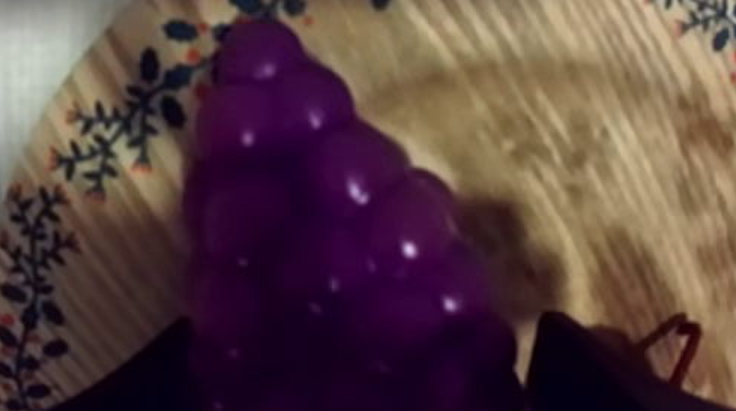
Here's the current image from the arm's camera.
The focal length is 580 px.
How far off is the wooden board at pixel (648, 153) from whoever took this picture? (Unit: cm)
Approx. 15.4 centimeters
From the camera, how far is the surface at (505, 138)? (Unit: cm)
Approx. 14.8 centimeters
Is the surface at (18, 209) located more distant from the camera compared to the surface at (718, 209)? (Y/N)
N
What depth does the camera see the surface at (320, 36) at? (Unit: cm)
Approx. 13.2 centimeters
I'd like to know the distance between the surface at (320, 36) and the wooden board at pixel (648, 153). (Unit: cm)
Approx. 9.7 centimeters
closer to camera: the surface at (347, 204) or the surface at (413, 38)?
The surface at (347, 204)
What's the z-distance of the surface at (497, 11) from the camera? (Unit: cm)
Approx. 13.6 centimeters
